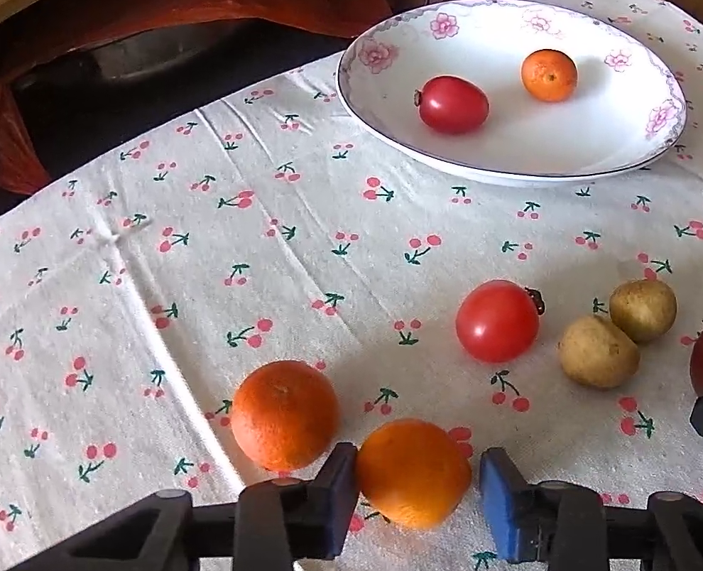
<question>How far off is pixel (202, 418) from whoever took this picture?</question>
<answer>Approximately 183 mm.</answer>
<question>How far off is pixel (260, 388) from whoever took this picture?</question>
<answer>Approximately 158 mm.</answer>
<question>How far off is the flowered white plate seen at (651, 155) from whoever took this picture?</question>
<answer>Approximately 198 mm.</answer>
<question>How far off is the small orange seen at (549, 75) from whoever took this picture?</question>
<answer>Approximately 251 mm.</answer>
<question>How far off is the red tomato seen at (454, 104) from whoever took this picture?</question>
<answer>Approximately 243 mm.</answer>
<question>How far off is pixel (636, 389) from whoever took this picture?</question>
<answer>Approximately 169 mm.</answer>
